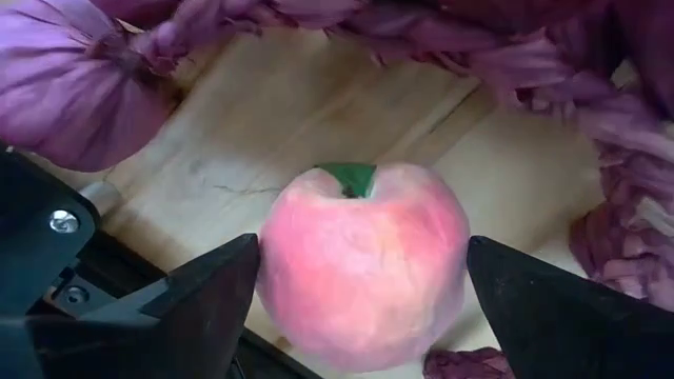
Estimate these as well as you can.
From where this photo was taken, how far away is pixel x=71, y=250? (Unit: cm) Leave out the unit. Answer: 13.2
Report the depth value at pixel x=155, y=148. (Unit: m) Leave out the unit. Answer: 0.140
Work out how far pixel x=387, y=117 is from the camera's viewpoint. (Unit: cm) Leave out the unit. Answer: 14.3
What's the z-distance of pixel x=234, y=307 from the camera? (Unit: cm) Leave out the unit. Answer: 8.7
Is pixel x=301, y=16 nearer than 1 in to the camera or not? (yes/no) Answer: No.
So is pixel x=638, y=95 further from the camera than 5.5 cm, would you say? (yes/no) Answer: Yes.
